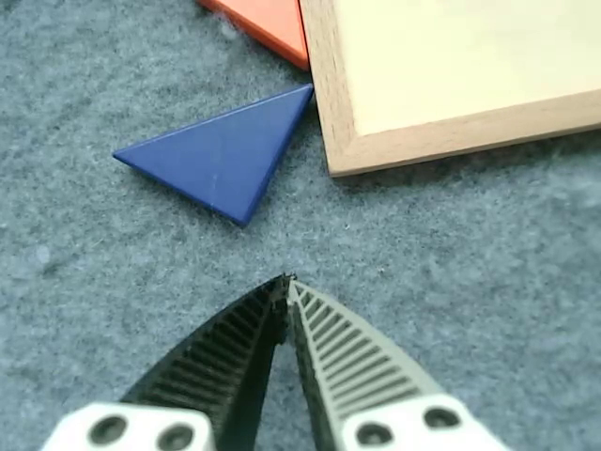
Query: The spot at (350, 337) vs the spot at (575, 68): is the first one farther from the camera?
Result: No.
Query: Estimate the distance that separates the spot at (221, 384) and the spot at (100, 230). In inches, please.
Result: 3.1
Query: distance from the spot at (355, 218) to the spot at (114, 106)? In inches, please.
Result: 3.5
